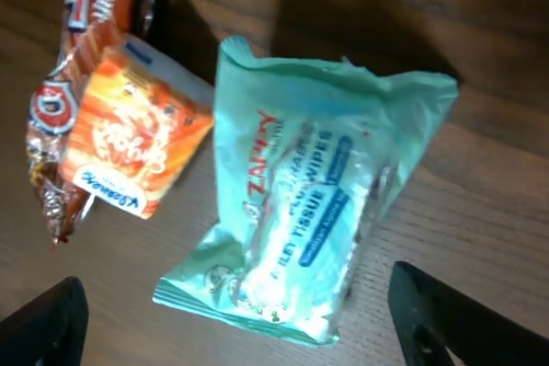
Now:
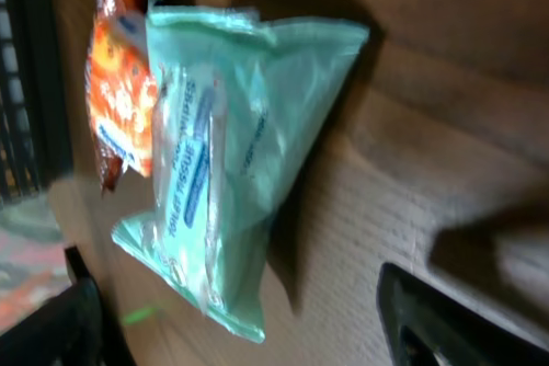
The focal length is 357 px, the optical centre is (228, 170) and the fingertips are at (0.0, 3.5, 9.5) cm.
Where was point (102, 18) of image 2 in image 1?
[87, 41]
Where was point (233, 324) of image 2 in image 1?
[315, 343]
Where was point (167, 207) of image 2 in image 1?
[267, 252]
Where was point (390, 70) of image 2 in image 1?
[466, 108]
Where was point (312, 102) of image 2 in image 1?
[428, 139]
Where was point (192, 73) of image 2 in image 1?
[324, 123]
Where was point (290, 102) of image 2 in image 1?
[410, 140]
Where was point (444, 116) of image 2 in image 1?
[512, 142]
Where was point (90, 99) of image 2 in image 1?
[63, 140]
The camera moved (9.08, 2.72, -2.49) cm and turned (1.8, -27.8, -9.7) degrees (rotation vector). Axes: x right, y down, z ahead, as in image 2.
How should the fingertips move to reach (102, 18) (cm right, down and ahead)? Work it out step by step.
Same point in image 1: (87, 41)
Lens distortion: small
With the camera's turn undone = (87, 41) rotated by (-1.8, 27.8, 9.7) degrees = (288, 54)
Shift in x = 288 − 102 = 186 px
Pixels from centre = 288 − 228 = 60 px
Depth = (focal length × move right − pixels from centre × move ahead) / shift = (357 × 9.08 − 60 × (-2.49)) / 186 = (3241.56 − (-149.4)) / 186 = 3390.96 / 186 = 18.2 cm
Right of the camera = (x − centre x) × depth / focal length = (102 − 228) × 18.2 / 357 = -6.4 cm
Down from the camera = (y − centre y) × depth / focal length = (18 − 170) × 18.2 / 357 = -7.7 cm
Offset = (right, down, depth) − fingertips = (-6.4, -7.7, 18.2) − (0.0, 3.5, 9.5) = (-6.4, -11.2, 8.7) cm
Between the fingers? no
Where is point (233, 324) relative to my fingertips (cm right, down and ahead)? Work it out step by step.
Same point in image 1: (315, 343)
Lens distortion: small
With the camera's turn undone = (315, 343) rotated by (-1.8, 27.8, 9.7) degrees = (500, 439)
Shift in x = 500 − 233 = 267 px
Pixels from centre = 500 − 228 = 272 px
Depth = (focal length × move right − pixels from centre × move ahead) / shift = (357 × 9.08 − 272 × (-2.49)) / 267 = (3241.56 − (-677.28)) / 267 = 3918.84 / 267 = 14.7 cm
Right of the camera = (x − centre x) × depth / focal length = (233 − 228) × 14.7 / 357 = 0.2 cm
Down from the camera = (y − centre y) × depth / focal length = (324 − 170) × 14.7 / 357 = 6.3 cm
Offset = (right, down, depth) − fingertips = (0.2, 6.3, 14.7) − (0.0, 3.5, 9.5) = (0.2, 2.8, 5.2) cm
Between the fingers? no
